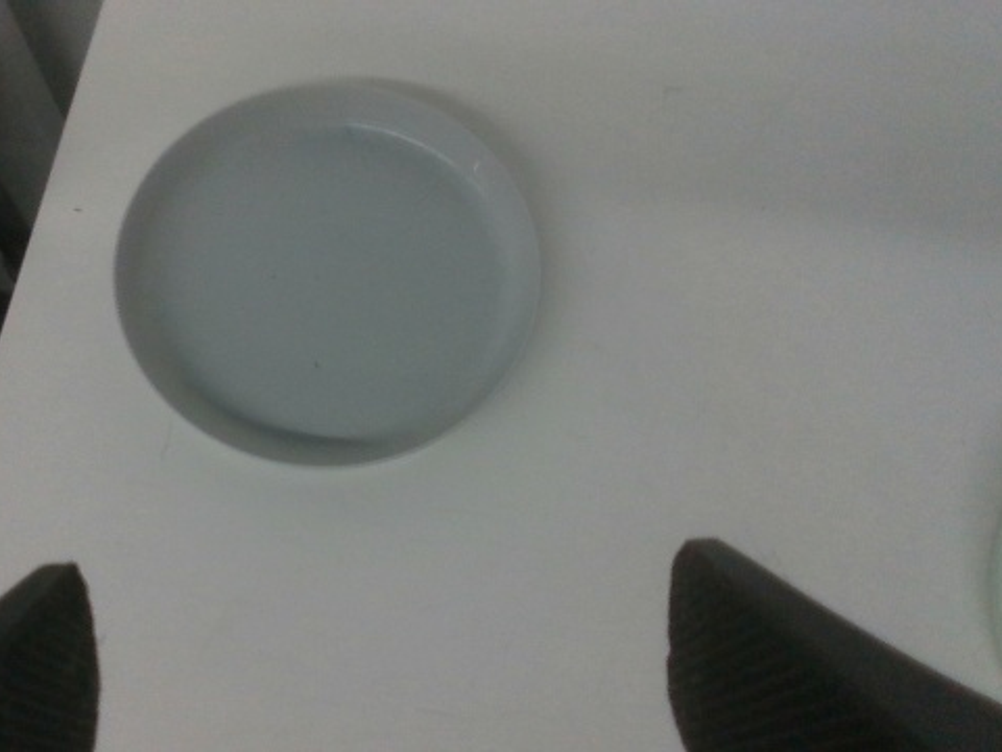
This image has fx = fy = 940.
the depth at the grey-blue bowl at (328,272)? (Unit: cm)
42.0 cm
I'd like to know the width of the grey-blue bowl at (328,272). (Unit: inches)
7.2 in
